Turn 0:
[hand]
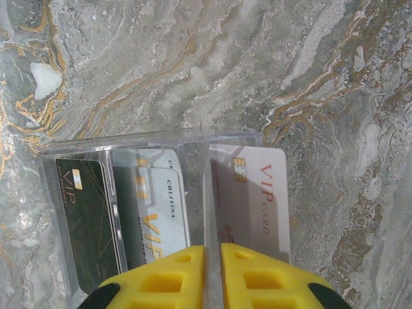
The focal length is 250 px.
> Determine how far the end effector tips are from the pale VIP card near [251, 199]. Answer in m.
0.026 meters.
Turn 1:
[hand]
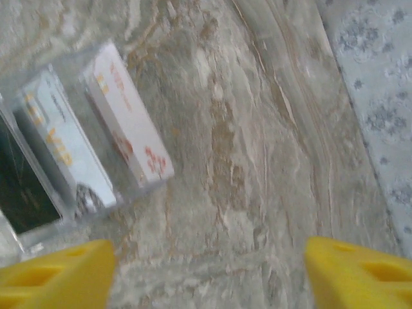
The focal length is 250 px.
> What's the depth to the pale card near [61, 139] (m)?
0.166 meters.
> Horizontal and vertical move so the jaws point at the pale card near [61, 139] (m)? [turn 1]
Left 0.097 meters; up 0.010 meters.
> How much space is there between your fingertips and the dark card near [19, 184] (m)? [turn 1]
0.148 meters.
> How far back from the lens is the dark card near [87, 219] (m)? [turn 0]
0.136 meters.
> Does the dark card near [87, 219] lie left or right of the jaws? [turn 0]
Left.
